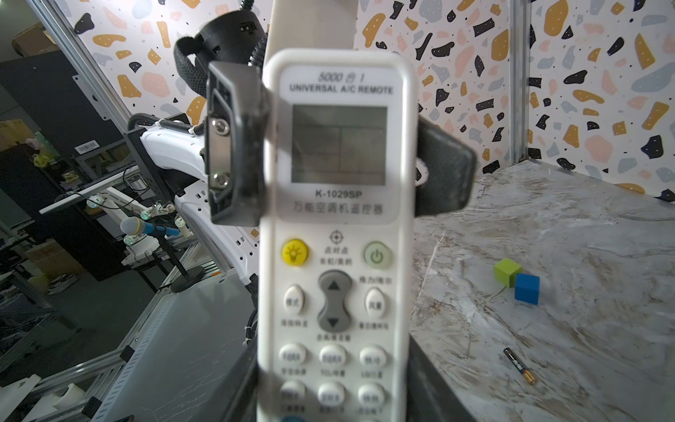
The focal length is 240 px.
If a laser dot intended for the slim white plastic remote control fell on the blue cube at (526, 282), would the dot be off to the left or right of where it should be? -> Right
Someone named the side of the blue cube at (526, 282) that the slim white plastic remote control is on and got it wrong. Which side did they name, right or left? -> Right
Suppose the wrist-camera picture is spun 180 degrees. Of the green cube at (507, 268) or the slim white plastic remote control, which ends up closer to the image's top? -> The green cube
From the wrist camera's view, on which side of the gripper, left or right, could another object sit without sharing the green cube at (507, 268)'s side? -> Left
